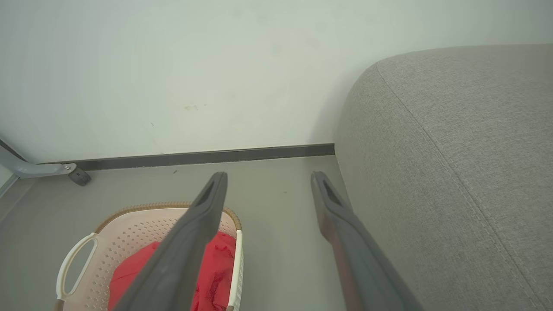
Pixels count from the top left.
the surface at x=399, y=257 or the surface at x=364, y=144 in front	surface at x=399, y=257
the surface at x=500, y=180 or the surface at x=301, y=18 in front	surface at x=500, y=180
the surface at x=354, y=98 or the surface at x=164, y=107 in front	surface at x=354, y=98
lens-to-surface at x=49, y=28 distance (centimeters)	39.0
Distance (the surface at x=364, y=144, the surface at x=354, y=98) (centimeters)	10.2
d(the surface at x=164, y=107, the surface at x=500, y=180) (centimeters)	62.8
